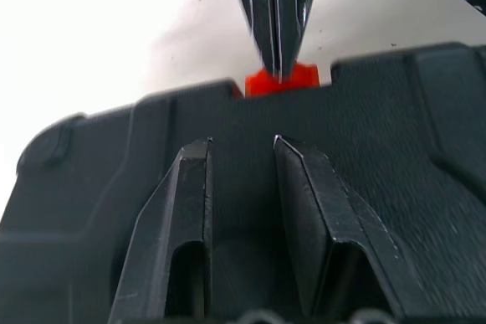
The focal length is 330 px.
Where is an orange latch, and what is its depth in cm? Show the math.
Pixel: (283, 84)
Opposite edges: (245, 84), (317, 72)
Size in pixels = √((317 − 245)² + (84 − 72)²) = 73 px
True size ≈ 2.6 cm
Depth = focal length × true size / size in pixels = 330 × 2.6 / 73 = 11.8 cm
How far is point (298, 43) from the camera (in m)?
0.11
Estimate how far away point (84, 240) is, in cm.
10.6
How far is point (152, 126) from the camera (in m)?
0.12
